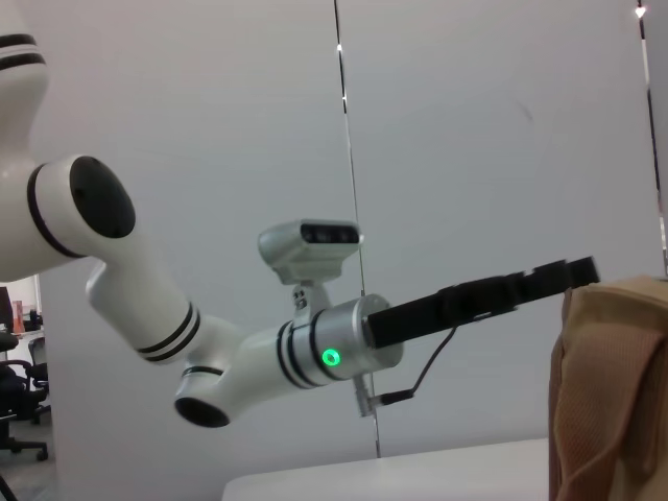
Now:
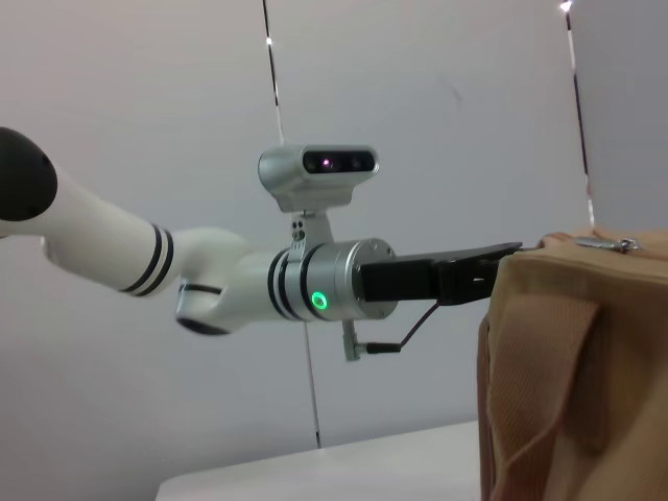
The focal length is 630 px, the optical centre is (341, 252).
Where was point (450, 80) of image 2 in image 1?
[518, 95]
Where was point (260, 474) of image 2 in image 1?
[321, 479]
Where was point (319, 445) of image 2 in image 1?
[379, 454]
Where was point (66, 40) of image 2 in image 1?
[147, 58]
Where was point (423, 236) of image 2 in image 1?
[486, 250]
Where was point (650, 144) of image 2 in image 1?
out of view
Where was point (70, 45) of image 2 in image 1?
[151, 63]
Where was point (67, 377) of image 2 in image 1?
[141, 377]
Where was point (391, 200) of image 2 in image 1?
[455, 214]
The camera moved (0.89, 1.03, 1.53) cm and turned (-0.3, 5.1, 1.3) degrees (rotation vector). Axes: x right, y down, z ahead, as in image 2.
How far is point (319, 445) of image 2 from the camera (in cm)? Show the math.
Match in image 1: (379, 454)
Lens distortion: small
Corrected for the turn = (379, 454) rotated by (0.3, -5.1, -1.3) degrees = (327, 450)
Shift in x = 327 - 319 = 8 px, too small to triangulate
Depth by eye ≈ 81.1 cm
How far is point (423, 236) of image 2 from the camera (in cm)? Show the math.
Match in image 1: (486, 250)
Lens distortion: small
Corrected for the turn = (486, 250) rotated by (0.3, -5.1, -1.3) degrees = (428, 244)
Shift in y = 244 - 236 = 8 px, too small to triangulate
Depth by eye ≈ 83.5 cm
